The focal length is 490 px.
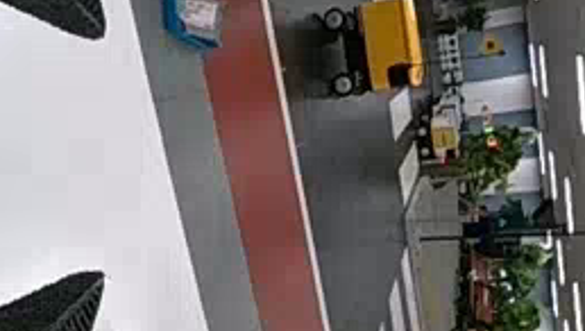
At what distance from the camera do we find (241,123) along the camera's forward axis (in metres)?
2.575

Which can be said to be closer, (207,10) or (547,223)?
(207,10)

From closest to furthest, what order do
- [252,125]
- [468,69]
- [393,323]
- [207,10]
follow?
1. [207,10]
2. [252,125]
3. [393,323]
4. [468,69]

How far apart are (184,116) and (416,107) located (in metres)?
7.400

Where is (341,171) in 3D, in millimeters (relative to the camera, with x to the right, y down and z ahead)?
(414, 47, 4190)

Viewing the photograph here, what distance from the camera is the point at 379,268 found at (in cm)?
511.4

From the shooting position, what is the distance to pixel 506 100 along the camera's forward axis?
12.381 meters

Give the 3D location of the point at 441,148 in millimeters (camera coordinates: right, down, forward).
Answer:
(2595, -300, 8570)

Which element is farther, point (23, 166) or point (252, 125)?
point (252, 125)

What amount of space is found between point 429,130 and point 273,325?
6934 mm

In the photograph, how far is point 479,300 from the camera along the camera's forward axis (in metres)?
10.549

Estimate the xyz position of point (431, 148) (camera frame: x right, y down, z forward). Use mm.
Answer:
(2511, -309, 8837)

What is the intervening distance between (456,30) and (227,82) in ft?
37.147

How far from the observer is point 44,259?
43.7cm

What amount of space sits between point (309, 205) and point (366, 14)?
5.412 feet

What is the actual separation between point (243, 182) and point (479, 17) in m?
11.465

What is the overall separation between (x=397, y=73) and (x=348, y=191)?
110.0 cm

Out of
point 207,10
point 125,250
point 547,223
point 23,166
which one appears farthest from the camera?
point 547,223

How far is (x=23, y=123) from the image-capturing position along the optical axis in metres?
0.427

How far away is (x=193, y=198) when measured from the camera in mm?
2085

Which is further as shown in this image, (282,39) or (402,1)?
(402,1)

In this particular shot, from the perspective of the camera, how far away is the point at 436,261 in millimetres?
8649

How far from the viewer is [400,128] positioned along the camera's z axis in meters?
7.210
